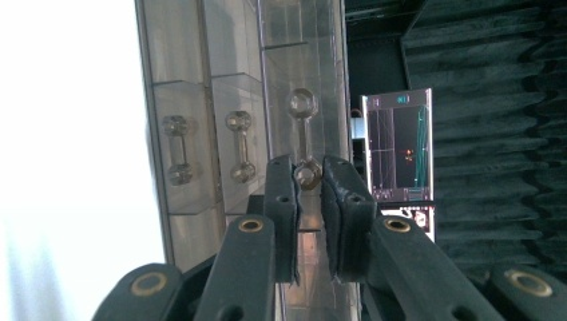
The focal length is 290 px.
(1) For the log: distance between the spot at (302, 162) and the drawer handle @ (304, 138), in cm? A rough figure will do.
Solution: 1 centimeter
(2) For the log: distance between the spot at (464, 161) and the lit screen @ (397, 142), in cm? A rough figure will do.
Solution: 67 centimeters
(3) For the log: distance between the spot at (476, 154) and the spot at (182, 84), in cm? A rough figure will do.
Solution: 227 centimeters
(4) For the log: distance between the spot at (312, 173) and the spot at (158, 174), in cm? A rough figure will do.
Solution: 9 centimeters
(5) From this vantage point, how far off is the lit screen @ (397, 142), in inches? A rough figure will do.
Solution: 66 inches
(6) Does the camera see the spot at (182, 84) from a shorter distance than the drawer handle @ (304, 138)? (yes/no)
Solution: No
